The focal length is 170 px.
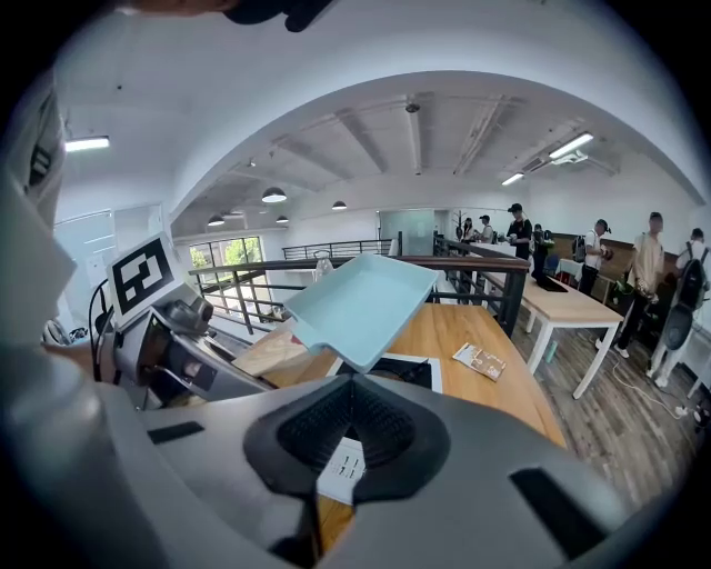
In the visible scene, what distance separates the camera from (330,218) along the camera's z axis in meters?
6.003

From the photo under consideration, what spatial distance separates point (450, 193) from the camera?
4767 mm

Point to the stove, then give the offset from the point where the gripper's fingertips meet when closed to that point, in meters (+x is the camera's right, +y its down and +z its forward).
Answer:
(411,370), offset (0.131, 0.130, 0.242)

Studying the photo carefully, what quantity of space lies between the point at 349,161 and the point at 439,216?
361.6 centimetres

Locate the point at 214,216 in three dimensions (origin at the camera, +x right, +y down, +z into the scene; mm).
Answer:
(-3944, -2055, 3635)

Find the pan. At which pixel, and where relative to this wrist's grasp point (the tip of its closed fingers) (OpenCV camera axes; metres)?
[361, 307], offset (0.015, -0.025, 0.163)

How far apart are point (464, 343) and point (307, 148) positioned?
476.6 centimetres

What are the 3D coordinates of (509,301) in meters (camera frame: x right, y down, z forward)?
(0.933, 0.073, 0.814)

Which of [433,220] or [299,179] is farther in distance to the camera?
[433,220]

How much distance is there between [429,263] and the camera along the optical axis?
900 mm

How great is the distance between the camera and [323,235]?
6.283 metres

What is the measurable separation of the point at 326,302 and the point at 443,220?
660.0 centimetres

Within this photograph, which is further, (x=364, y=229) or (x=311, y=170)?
(x=364, y=229)

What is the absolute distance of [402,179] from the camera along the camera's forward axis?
4934 mm

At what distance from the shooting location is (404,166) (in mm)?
4582

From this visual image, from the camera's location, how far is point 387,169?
4853mm

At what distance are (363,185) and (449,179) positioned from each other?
2.916 m

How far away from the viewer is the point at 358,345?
0.683 ft

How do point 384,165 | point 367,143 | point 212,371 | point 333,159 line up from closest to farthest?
point 212,371, point 367,143, point 333,159, point 384,165
